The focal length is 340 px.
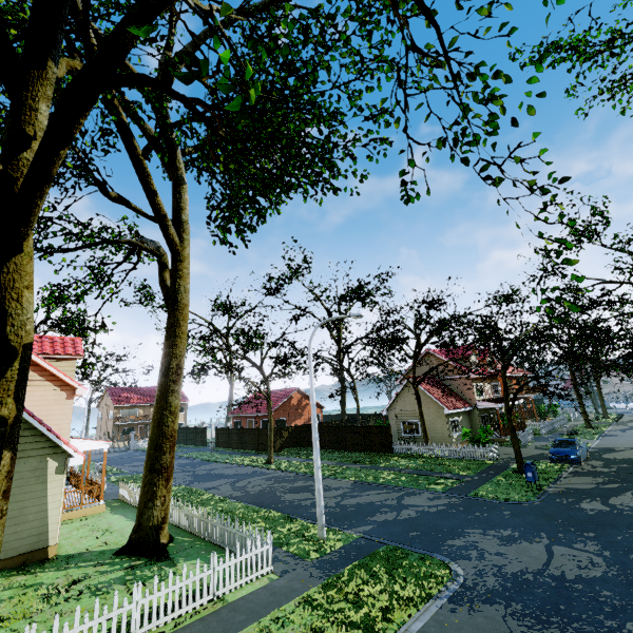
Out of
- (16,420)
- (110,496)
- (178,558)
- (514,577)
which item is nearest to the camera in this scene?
(16,420)

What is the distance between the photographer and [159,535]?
12537 mm

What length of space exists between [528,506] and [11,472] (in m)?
18.3

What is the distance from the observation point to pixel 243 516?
52.8 ft

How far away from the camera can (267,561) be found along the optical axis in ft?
35.8

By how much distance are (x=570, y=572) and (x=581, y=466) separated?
51.3ft

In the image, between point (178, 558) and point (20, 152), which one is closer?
point (20, 152)

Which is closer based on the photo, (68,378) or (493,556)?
(493,556)

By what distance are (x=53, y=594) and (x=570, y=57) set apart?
73.1 ft

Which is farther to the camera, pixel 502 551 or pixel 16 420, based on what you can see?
pixel 502 551

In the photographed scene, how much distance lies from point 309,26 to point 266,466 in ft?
95.4

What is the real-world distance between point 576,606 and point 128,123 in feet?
62.6

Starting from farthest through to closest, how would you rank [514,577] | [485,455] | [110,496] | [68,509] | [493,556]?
1. [485,455]
2. [110,496]
3. [68,509]
4. [493,556]
5. [514,577]

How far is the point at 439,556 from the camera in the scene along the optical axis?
11.2 meters

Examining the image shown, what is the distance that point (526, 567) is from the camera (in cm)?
1028

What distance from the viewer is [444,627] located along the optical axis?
26.0 ft

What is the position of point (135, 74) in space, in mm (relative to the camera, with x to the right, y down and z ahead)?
(-3004, -4010, 5436)

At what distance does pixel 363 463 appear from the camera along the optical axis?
26.7 m

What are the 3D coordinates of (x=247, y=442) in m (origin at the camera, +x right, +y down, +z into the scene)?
(-7.99, 14.47, 38.97)

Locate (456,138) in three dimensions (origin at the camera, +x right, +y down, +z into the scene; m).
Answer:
(2.72, -3.47, 6.57)

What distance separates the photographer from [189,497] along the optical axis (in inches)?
788

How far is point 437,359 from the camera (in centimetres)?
3690

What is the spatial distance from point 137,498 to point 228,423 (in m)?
43.5
